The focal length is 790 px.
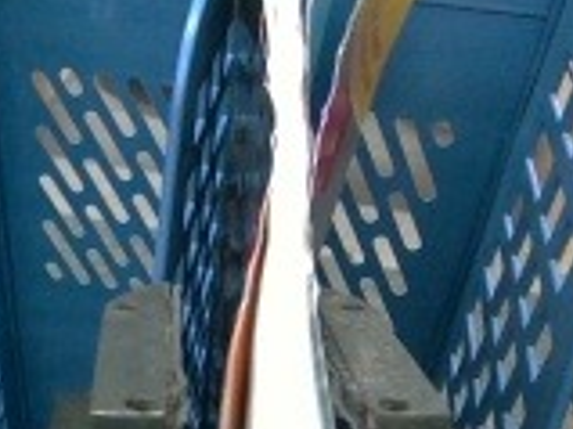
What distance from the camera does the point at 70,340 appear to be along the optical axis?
306 millimetres

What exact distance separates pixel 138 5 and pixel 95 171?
0.060m

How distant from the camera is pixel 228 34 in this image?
19.3cm

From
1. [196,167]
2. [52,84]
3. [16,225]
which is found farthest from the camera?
[16,225]

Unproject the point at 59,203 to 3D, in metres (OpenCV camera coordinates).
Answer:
(-0.080, -0.004, 0.270)

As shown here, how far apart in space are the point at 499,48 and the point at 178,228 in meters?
0.109

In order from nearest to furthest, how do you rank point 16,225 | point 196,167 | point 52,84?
point 196,167 < point 52,84 < point 16,225

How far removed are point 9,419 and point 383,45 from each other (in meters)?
0.214

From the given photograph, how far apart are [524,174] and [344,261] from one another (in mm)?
71

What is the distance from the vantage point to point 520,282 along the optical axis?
0.669 feet

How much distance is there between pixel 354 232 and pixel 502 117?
57 millimetres

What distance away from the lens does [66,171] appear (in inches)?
10.35

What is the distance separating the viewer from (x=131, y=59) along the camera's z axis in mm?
238

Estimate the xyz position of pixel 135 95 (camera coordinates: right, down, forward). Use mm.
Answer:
(-48, -37, 245)

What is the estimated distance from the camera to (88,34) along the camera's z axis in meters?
0.235

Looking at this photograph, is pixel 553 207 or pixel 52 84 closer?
pixel 553 207

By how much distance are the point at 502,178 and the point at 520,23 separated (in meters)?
0.043

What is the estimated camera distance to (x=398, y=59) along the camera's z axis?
23.2cm

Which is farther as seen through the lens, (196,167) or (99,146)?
(99,146)

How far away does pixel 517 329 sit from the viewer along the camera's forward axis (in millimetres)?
198

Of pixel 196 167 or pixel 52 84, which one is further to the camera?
pixel 52 84

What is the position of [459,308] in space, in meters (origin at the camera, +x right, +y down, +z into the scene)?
(0.054, 0.031, 0.262)

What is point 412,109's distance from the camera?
0.784 feet
